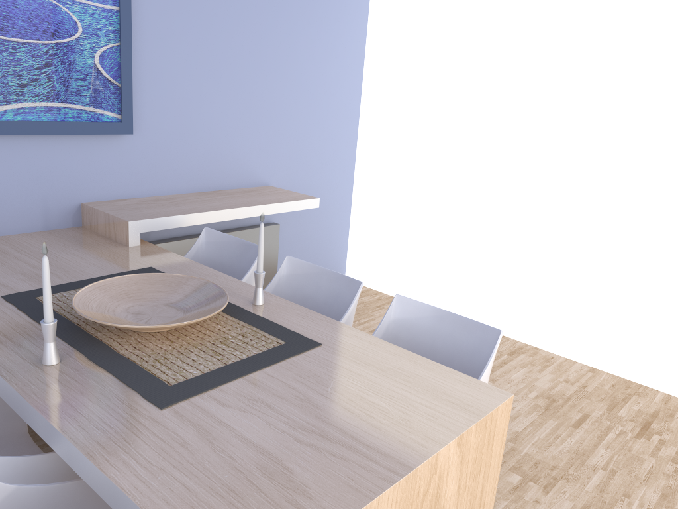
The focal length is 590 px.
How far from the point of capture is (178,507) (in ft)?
3.72

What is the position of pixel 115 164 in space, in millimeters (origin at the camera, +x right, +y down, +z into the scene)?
(-1177, -476, 3092)

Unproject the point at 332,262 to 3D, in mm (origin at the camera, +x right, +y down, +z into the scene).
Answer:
(-50, 60, 4663)

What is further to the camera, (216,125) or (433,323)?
(216,125)

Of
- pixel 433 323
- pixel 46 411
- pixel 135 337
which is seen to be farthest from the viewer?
pixel 433 323

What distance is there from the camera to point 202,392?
154cm

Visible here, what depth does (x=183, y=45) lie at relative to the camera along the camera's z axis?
3218mm

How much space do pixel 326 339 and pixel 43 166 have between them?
1778mm

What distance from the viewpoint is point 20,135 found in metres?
2.71

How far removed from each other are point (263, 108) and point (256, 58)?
0.30m

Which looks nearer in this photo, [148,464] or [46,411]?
[148,464]

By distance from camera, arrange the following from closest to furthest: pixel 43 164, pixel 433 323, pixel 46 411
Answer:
pixel 46 411 < pixel 433 323 < pixel 43 164

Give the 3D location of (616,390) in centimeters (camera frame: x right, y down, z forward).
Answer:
(157, 77, 333)

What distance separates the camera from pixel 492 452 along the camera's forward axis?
1659 millimetres

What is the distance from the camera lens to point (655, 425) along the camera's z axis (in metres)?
2.99

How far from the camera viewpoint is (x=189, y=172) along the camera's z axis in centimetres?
345

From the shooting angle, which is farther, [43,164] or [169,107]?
[169,107]

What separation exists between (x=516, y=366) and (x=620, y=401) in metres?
0.58

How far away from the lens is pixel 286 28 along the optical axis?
3.73 meters

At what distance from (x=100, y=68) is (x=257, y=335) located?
173cm

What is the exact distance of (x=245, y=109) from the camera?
143 inches

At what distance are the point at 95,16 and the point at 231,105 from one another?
958 mm

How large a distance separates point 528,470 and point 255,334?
1416mm
